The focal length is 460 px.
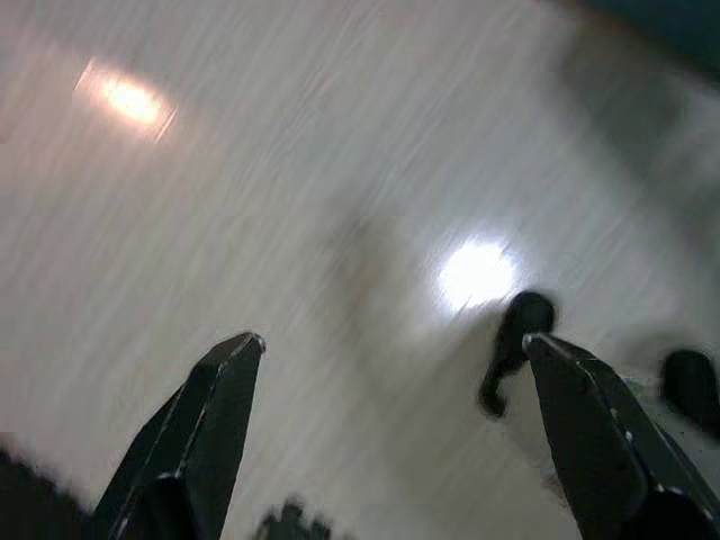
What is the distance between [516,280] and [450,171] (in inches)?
6.91

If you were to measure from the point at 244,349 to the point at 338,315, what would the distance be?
56.7 cm

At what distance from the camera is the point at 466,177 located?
63.1 cm

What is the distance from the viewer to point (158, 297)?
0.730m

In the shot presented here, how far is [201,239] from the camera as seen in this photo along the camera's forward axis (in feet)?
2.311

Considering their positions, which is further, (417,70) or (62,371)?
(62,371)

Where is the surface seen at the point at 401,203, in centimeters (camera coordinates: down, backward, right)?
(-9.3, -64.7, 5.2)

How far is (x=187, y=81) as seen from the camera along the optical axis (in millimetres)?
720

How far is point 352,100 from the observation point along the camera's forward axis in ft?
2.159

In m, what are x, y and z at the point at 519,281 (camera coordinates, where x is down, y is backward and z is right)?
(0.017, -0.626, 0.212)

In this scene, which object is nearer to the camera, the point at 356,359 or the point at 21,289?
the point at 356,359

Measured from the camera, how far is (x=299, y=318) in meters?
0.676

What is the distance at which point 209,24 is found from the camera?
708 millimetres

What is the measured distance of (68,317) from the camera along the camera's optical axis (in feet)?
2.590

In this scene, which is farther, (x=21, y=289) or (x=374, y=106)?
(x=21, y=289)

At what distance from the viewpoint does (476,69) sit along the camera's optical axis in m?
0.628

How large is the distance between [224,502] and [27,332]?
3.069 ft

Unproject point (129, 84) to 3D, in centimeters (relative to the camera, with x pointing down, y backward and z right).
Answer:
(-30.5, -75.4, -38.7)

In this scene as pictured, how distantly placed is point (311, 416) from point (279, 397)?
55 mm

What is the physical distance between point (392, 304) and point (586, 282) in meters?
0.263

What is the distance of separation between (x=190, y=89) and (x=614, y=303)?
27.49 inches
